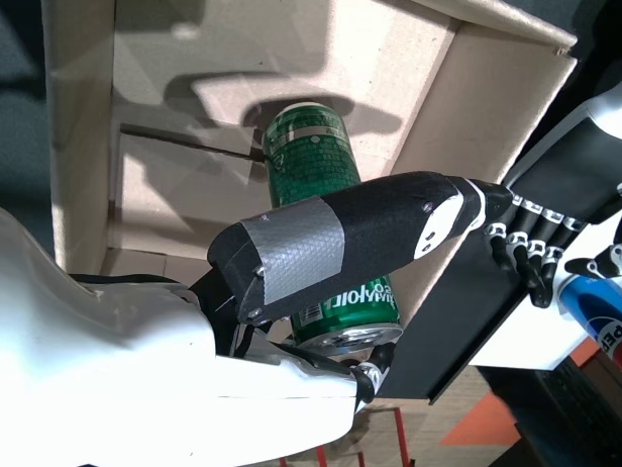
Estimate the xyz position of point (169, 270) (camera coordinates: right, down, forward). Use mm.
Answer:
(-101, 26, 282)

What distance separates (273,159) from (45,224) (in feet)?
0.558

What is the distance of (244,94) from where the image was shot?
0.762 ft

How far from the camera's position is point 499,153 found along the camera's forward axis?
19.3cm

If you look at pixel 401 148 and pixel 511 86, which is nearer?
pixel 511 86

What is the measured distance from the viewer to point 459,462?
7.884 feet

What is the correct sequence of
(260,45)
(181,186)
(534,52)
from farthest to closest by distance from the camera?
(181,186)
(260,45)
(534,52)

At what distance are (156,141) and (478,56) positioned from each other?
0.190 m

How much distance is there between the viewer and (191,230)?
281 mm

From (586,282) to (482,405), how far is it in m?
1.959

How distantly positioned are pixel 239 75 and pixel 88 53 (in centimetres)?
8.3

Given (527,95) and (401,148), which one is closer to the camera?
(527,95)

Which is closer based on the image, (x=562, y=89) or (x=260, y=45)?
(x=260, y=45)

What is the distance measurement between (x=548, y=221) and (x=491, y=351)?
8.63 inches

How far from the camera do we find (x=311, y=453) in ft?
6.620

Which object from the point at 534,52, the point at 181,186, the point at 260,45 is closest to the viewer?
the point at 534,52

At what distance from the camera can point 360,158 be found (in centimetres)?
26.9

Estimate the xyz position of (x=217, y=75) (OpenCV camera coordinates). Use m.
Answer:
(-0.053, -0.089, 0.223)

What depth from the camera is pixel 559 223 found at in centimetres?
28.1

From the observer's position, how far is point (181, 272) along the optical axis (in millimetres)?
284

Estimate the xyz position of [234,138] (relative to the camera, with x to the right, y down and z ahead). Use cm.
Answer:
(-4.7, -5.9, 24.7)

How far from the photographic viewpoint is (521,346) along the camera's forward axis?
1.468 feet

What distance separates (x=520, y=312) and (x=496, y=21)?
0.317m
